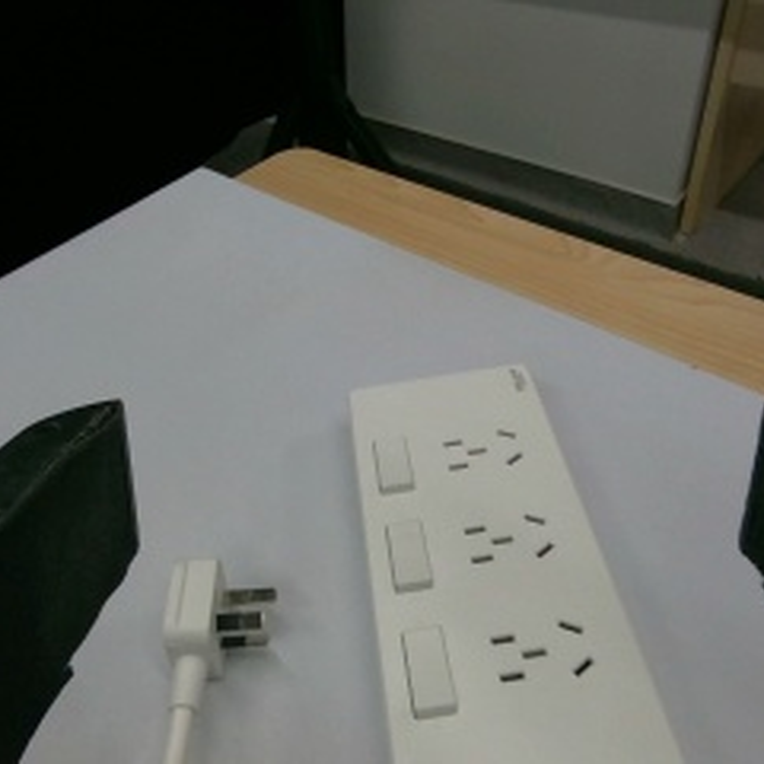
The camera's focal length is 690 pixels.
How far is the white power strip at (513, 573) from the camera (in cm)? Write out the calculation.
Actual size ≈ 8.3 cm
Edge pixels: (373, 591), (604, 562)
Apparent size = √((604 - 373)² + (591 - 562)²) = 233 px
Distance = focal length × actual size / apparent size = 690 × 8.3 / 233 = 24.6 cm
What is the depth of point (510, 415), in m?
0.30
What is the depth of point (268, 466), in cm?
32.8
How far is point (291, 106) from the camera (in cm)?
144.6
